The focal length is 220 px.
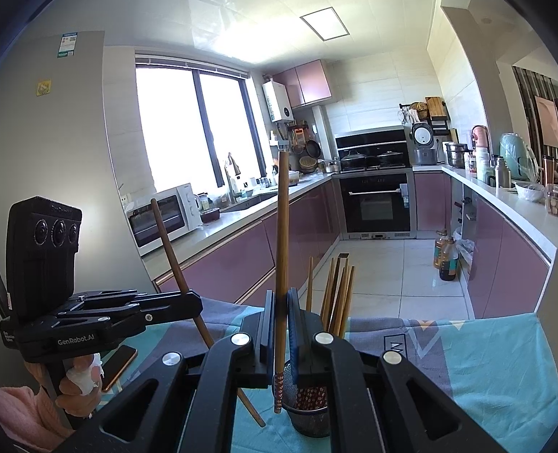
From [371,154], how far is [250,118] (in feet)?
4.543

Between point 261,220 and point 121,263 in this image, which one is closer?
point 121,263

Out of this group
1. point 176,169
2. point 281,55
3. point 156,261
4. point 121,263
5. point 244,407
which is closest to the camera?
point 244,407

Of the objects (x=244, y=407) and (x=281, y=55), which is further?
(x=281, y=55)

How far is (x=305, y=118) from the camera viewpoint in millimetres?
2618

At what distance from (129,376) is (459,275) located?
75.07 inches

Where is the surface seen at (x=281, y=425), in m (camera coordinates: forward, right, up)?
(0.192, 0.003, -0.248)

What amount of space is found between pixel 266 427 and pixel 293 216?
1423 millimetres

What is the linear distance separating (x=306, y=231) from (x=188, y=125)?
1.307 meters

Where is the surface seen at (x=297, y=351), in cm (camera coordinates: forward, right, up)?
(6.9, 0.7, -4.4)

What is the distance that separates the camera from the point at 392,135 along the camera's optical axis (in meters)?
2.113

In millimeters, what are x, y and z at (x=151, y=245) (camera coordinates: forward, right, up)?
(841, -554, -72)

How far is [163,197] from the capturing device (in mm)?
904

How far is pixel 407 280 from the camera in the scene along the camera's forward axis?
145.5 cm

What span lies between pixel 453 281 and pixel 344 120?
2.160 meters

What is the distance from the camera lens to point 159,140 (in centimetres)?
132.1

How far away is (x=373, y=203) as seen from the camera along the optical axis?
2.160 m

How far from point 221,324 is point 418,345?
15.03 inches

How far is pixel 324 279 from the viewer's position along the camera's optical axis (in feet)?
5.861

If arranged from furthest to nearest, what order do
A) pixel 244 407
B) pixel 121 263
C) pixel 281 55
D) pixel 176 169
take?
pixel 281 55 > pixel 176 169 > pixel 121 263 > pixel 244 407

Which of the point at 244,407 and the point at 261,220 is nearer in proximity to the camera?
the point at 244,407

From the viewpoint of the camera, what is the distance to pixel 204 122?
1.681 metres

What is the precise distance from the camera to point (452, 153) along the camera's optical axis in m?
1.384
